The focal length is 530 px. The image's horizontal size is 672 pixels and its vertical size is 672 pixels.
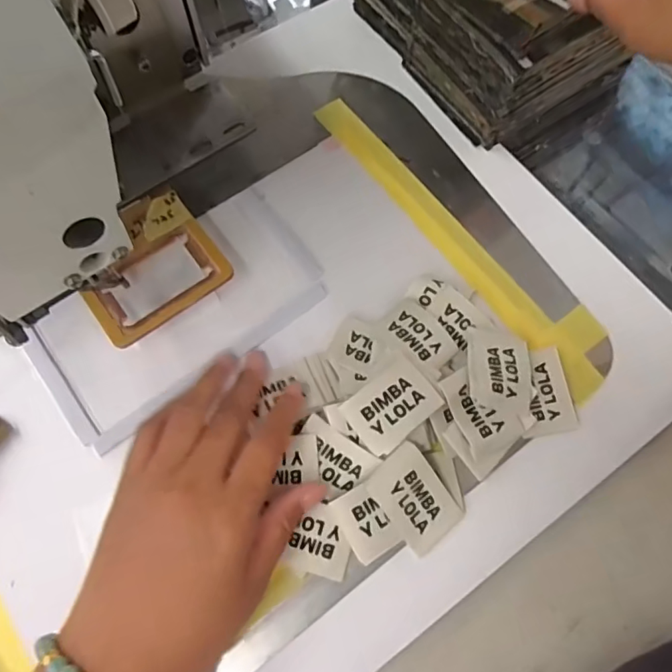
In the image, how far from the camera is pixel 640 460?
30.6 centimetres

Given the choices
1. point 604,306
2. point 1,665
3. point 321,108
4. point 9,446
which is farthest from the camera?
point 321,108

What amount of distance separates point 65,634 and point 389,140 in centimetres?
34.2

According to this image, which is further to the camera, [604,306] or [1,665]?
[604,306]

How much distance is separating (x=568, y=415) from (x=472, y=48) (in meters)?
0.22

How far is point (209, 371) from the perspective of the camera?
300 millimetres

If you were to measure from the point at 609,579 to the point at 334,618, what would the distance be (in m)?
0.15

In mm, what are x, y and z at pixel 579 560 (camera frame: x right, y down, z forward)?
(136, 125, 293)

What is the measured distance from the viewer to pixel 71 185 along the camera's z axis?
204 millimetres

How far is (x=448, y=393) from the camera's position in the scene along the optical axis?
0.29 m

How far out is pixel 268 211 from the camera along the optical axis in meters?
0.35

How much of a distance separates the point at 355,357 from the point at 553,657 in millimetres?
190

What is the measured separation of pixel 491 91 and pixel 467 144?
0.05 m

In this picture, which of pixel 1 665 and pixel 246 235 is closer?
pixel 1 665

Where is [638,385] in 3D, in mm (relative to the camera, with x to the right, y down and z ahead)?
(179, 29, 311)

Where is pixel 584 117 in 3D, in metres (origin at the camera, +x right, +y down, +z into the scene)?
(0.200, -0.176, 0.423)

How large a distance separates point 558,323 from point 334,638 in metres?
0.22

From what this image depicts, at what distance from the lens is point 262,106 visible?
1.263 ft

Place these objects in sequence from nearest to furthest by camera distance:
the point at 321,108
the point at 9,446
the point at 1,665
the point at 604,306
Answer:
1. the point at 1,665
2. the point at 9,446
3. the point at 604,306
4. the point at 321,108

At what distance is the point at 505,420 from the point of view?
0.29 meters

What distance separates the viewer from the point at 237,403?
27.7 centimetres

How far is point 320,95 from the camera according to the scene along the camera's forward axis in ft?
1.29

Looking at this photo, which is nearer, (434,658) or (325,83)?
(434,658)
